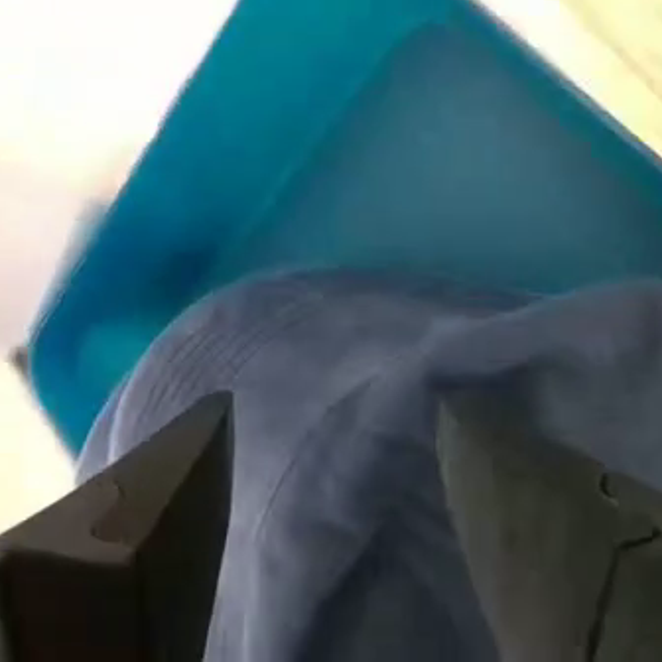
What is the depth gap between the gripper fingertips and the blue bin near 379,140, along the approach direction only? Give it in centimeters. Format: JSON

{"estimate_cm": 12.5}

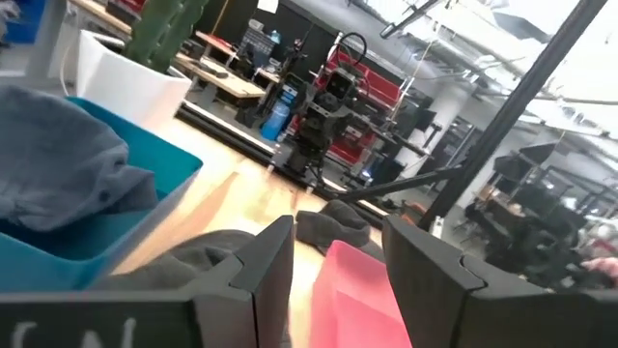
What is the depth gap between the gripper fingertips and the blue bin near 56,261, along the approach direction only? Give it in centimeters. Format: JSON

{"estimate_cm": 7.1}

